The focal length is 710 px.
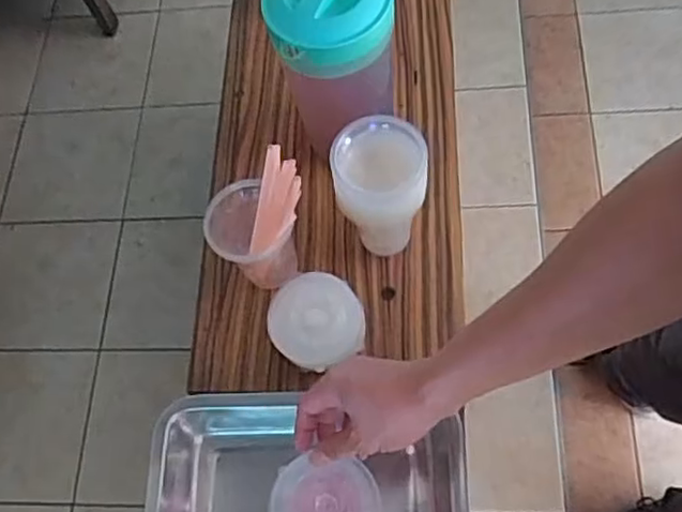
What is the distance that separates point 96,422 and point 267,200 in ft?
2.78

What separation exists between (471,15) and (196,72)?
2.139 feet

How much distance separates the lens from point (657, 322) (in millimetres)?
451

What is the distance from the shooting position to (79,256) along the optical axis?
147.6cm

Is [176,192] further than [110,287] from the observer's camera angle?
Yes

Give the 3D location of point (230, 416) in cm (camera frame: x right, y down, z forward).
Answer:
(-11.1, 16.1, 71.1)

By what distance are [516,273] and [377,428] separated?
2.897ft

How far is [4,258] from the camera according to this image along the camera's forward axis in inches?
60.10

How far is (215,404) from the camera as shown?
706 mm

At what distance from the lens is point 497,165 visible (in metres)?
1.45

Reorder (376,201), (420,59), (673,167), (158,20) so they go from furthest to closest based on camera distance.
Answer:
(158,20)
(420,59)
(376,201)
(673,167)

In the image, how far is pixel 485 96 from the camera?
1520mm

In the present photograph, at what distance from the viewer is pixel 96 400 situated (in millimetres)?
1373

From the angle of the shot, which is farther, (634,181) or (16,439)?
(16,439)

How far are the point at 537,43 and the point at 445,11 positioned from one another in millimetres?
767

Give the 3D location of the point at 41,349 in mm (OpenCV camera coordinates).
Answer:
(-607, 190, 1428)

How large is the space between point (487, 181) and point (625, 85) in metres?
0.45

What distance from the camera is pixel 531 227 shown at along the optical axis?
1407mm

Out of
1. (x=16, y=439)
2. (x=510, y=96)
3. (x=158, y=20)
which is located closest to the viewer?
(x=16, y=439)

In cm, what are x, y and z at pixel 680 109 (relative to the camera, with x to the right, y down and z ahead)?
(75.3, -32.4, 156.7)

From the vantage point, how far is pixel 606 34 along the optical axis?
165.7 centimetres

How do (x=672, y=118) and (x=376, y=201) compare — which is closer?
(x=376, y=201)

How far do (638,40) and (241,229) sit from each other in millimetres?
1304
